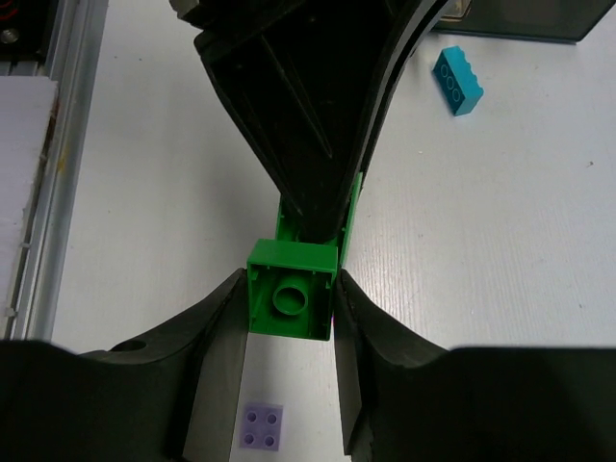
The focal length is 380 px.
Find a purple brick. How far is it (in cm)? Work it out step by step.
Pixel: (262, 419)
Endpoints: (242, 424), (280, 428)
Size in pixels = √((280 - 242)² + (428 - 424)²) = 38 px
Physical size ≈ 3.1 cm
Depth = focal length · physical size / size in pixels = 380 · 3.1 / 38 = 31.0 cm
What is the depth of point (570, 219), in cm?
37.2
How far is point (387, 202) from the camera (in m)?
0.375
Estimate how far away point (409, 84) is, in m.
0.415
